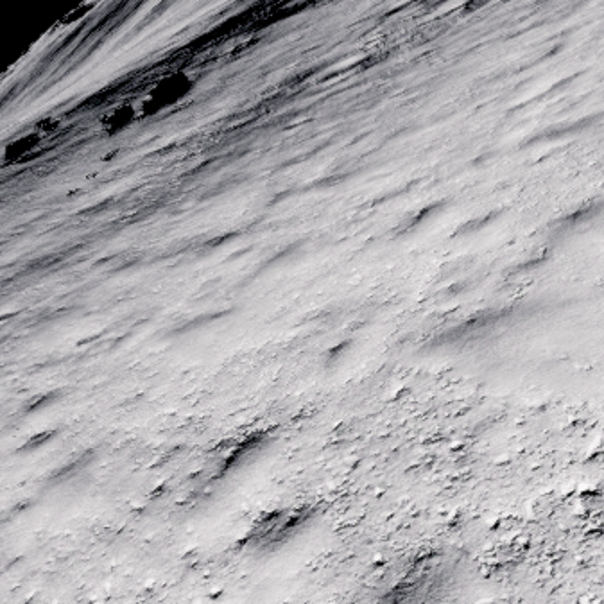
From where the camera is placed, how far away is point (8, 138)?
1220 inches

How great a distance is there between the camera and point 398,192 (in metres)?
8.73

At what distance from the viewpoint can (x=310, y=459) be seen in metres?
4.78

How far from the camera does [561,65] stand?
10062 mm

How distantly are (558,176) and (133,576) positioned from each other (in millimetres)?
6095

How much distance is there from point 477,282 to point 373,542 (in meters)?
2.94

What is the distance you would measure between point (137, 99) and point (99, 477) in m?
24.6

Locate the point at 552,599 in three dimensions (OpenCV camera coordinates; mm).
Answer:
(1255, 1498, 3111)

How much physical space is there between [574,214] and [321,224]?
12.7ft

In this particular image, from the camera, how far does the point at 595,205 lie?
6000mm

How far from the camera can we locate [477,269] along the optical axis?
237 inches

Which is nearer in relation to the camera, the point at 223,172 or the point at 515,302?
the point at 515,302

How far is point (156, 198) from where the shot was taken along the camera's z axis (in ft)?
48.2

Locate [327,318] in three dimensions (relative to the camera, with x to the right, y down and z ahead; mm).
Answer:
(256, 161, 6582)

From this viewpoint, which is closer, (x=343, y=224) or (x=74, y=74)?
(x=343, y=224)

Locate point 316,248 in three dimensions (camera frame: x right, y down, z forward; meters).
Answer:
(0.17, -0.81, 8.35)

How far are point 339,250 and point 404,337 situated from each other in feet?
8.56

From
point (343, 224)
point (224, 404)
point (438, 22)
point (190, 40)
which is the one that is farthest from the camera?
point (190, 40)

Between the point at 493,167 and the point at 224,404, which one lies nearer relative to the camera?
the point at 224,404

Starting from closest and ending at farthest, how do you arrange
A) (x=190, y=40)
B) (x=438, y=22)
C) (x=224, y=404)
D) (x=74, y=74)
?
1. (x=224, y=404)
2. (x=438, y=22)
3. (x=190, y=40)
4. (x=74, y=74)

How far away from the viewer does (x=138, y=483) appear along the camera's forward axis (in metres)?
5.48

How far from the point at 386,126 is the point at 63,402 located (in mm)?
8258

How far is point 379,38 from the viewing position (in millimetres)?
18557
